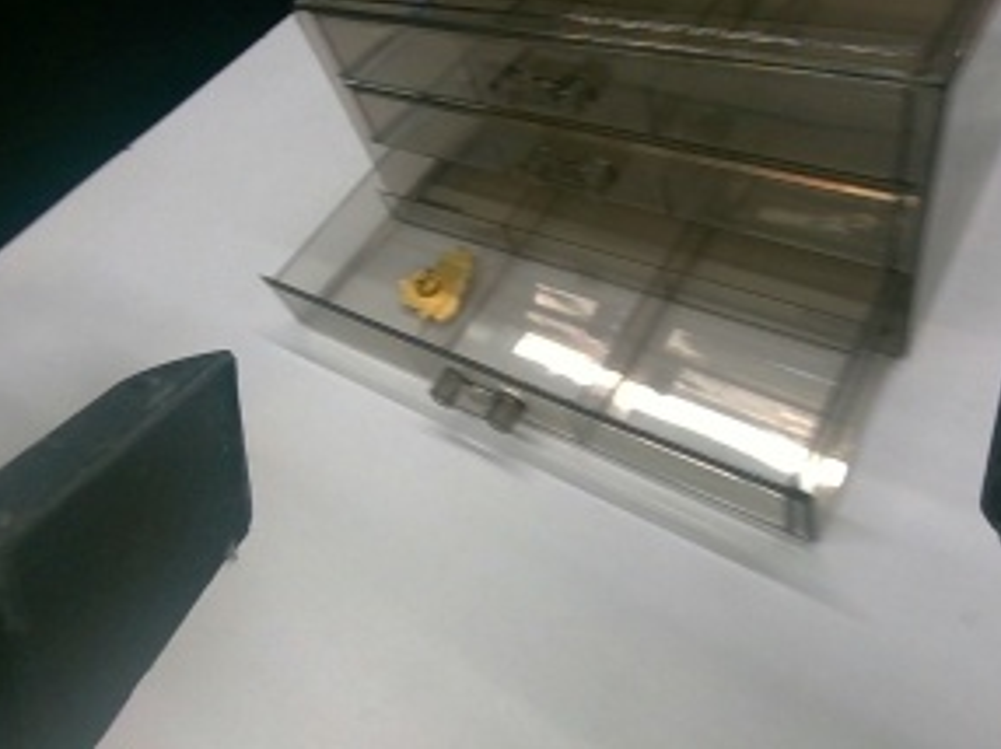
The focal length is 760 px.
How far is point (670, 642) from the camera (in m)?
0.209
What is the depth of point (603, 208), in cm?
32.1
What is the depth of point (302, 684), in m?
0.228
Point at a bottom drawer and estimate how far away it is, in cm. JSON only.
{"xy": [659, 344], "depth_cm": 27.1}
